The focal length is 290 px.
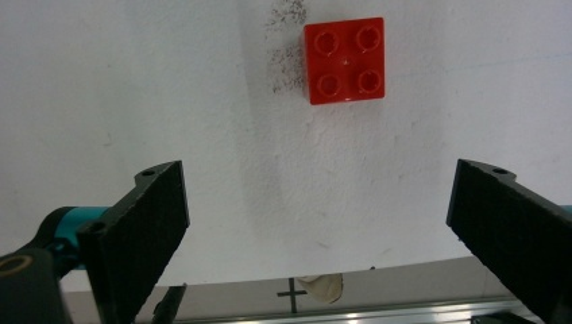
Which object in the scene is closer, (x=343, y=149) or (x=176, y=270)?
(x=343, y=149)

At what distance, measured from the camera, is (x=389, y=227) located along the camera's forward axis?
0.186 meters

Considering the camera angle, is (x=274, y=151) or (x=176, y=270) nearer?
(x=274, y=151)

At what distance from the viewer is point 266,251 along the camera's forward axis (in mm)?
190

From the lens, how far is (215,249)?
0.622 feet

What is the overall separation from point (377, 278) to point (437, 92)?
75.9cm

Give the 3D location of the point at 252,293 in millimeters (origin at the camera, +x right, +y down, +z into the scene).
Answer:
(-91, 370, 820)

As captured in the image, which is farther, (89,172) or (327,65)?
(89,172)

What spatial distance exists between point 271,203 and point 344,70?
0.093m

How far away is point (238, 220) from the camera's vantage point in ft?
0.600

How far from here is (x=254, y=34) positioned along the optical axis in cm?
15.0

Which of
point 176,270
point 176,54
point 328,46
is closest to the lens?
point 328,46

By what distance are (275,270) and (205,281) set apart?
0.049 m

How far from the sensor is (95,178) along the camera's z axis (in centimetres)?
17.4

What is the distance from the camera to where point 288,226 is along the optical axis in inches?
7.25

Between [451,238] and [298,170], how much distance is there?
110 mm

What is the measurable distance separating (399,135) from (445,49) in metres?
0.050

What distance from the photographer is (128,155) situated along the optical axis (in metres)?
0.170

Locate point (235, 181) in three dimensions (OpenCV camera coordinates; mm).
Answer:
(-30, 12, 175)

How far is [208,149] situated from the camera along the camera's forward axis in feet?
0.553

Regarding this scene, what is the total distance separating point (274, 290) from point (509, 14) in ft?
2.666

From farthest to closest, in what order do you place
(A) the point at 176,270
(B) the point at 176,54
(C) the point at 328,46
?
(A) the point at 176,270 > (B) the point at 176,54 > (C) the point at 328,46

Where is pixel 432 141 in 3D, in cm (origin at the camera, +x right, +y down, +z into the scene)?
(8.5, -1.2, 16.9)
